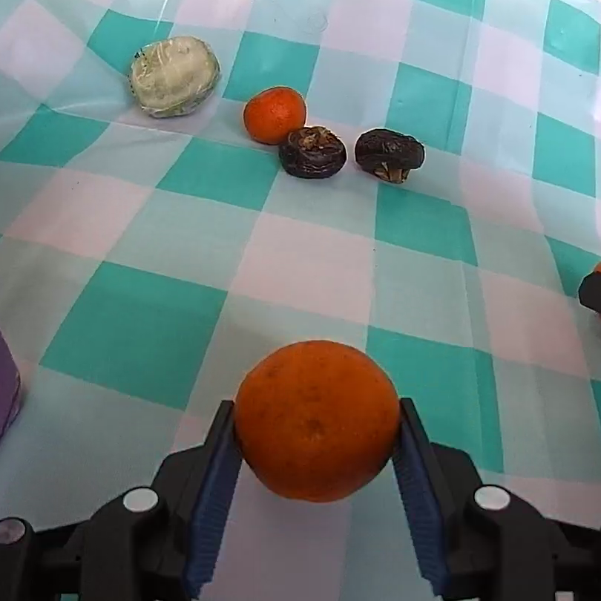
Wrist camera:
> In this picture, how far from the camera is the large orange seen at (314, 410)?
9.9 centimetres
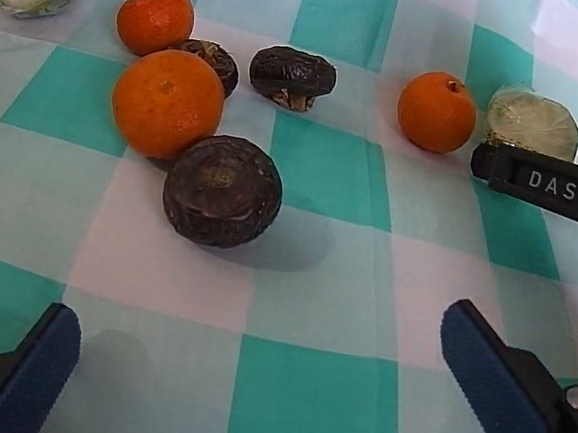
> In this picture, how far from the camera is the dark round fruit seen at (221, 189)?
14.0 centimetres
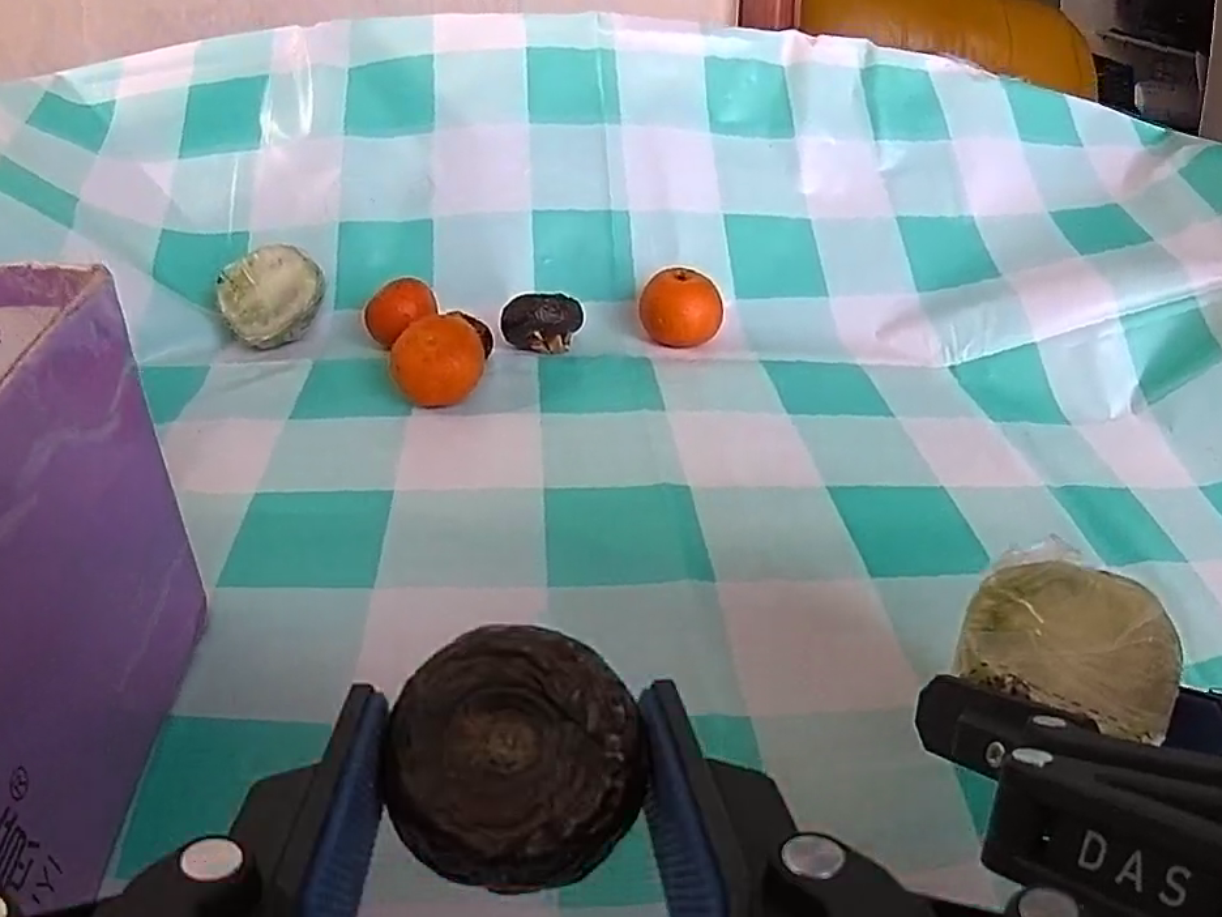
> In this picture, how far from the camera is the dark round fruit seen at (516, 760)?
10.5 centimetres
